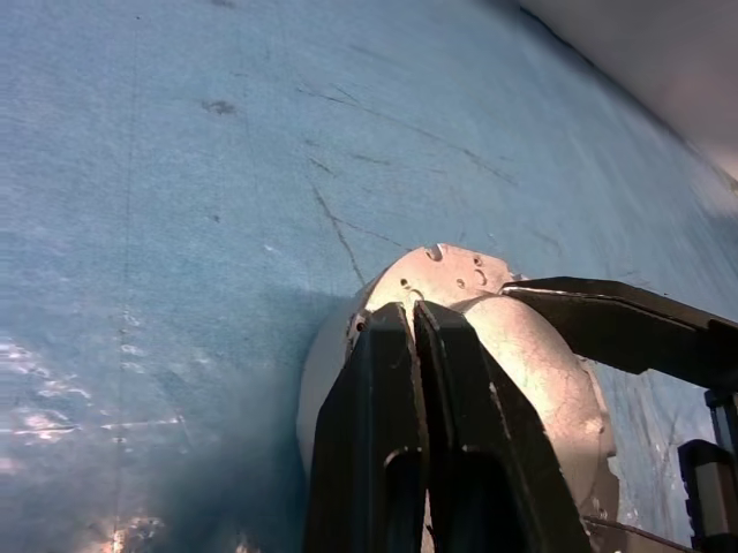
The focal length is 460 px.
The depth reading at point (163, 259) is 5.2 in.
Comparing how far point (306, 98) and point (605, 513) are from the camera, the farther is point (306, 98).
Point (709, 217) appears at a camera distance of 20.8 in.
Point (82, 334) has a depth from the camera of 4.3 in.
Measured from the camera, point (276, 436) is 4.9 in away.
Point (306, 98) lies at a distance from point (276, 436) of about 6.0 in.
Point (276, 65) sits 8.2 in from the camera.
